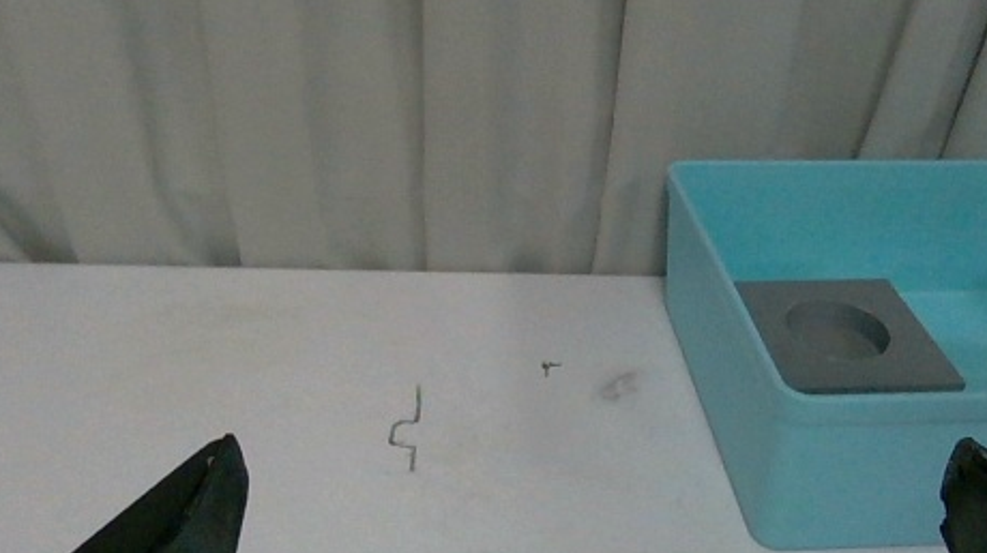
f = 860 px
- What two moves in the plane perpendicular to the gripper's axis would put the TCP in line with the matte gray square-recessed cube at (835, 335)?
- Move 0.163 m right and 0.178 m down.
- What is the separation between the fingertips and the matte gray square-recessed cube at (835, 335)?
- Distance is 0.372 m.
